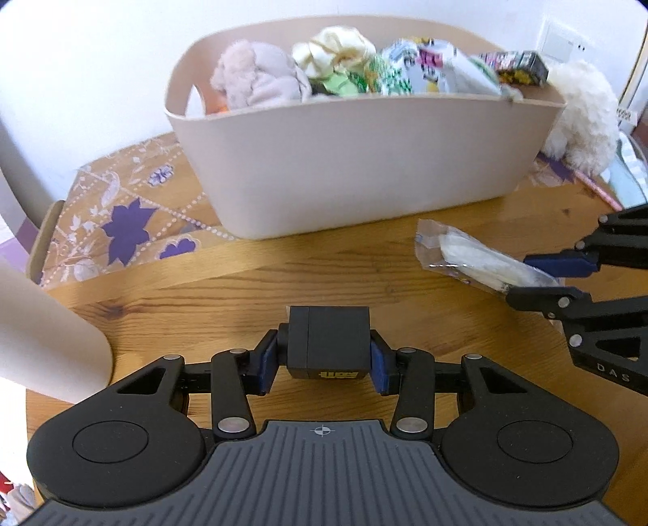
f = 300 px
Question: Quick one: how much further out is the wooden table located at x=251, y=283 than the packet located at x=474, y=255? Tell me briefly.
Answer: Around 4.6 centimetres deeper.

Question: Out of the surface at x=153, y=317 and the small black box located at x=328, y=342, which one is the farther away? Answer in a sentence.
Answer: That's the surface at x=153, y=317.

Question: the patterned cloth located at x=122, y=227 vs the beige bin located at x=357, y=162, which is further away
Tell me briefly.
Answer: The patterned cloth, by depth.

